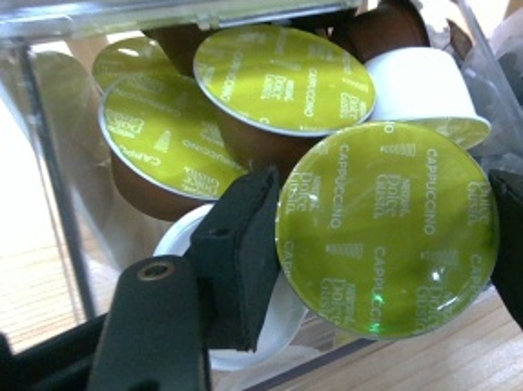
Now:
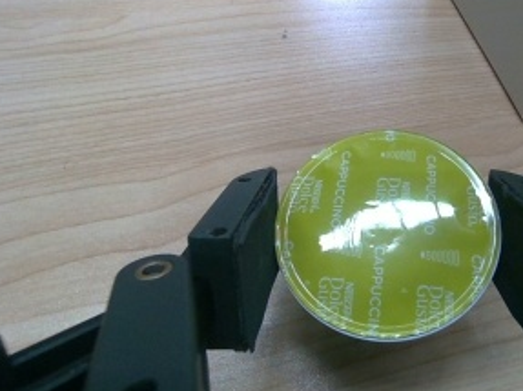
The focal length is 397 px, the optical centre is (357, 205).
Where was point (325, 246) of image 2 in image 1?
moved
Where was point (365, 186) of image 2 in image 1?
moved
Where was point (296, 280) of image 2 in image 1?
moved
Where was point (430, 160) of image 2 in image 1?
moved
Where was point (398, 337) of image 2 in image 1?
moved
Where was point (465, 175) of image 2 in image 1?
moved
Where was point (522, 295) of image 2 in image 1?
on the gripper
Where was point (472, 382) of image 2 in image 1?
out of view
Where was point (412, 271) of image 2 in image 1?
moved
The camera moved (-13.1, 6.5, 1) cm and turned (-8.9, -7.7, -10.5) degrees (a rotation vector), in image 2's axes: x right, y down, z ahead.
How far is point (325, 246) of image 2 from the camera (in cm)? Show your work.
Match in image 1: it moved, so can't triangulate
Depth by eye ≈ 8.5 cm
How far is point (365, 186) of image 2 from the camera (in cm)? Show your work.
Match in image 1: it moved, so can't triangulate
Depth by eye ≈ 8.9 cm
